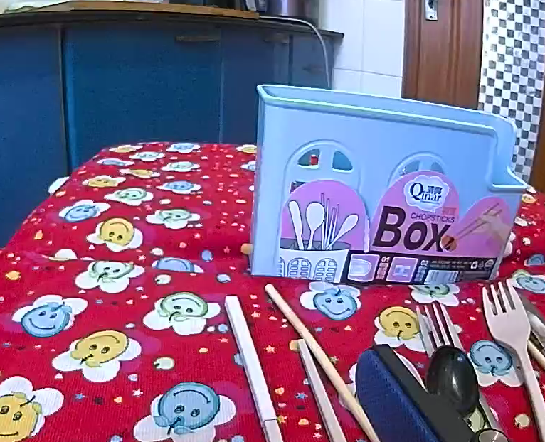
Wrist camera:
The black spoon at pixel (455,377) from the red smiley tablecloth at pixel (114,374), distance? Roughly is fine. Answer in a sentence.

The real-world distance between the black spoon at pixel (455,377) and the red smiley tablecloth at pixel (114,374) is approximately 16 centimetres.

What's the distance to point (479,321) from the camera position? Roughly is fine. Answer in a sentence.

Point (479,321) appears at a camera distance of 24 centimetres.

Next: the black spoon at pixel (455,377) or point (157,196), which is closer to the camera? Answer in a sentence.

Between point (157,196) and the black spoon at pixel (455,377), the nearer to the camera turns out to be the black spoon at pixel (455,377).

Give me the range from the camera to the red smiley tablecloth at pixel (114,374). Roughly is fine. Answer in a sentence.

The scene depth at the red smiley tablecloth at pixel (114,374) is 18 centimetres.

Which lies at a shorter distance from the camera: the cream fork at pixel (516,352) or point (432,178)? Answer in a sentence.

Looking at the cream fork at pixel (516,352) and point (432,178), the camera sits closer to the cream fork at pixel (516,352).

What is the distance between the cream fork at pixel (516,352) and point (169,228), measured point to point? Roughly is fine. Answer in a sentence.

A string stretched from the cream fork at pixel (516,352) to point (169,228) would measure 25 centimetres.

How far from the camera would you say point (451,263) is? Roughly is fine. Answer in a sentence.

The estimated depth of point (451,263) from the camera is 28 centimetres.

